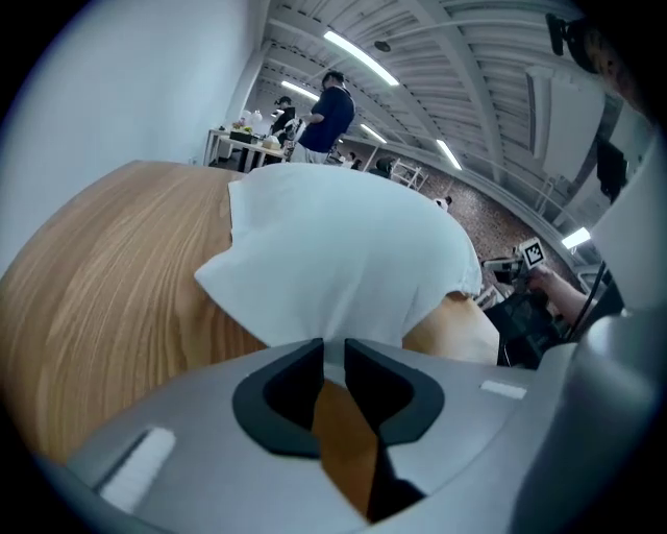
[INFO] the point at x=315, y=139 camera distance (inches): 47.3
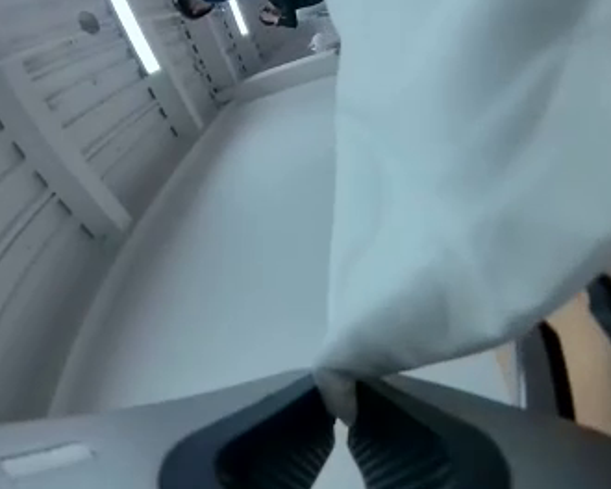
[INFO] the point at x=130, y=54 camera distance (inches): 98.3
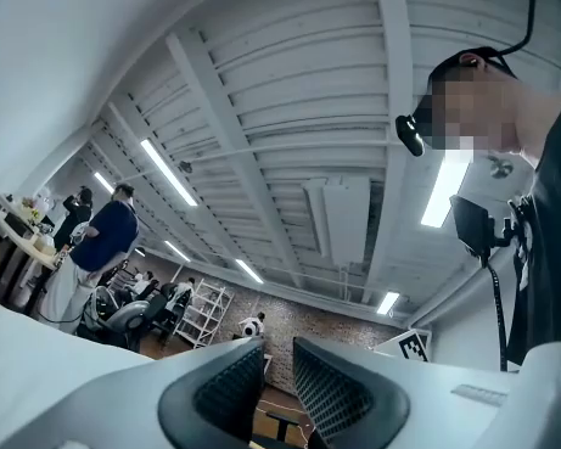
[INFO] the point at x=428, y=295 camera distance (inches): 126.7
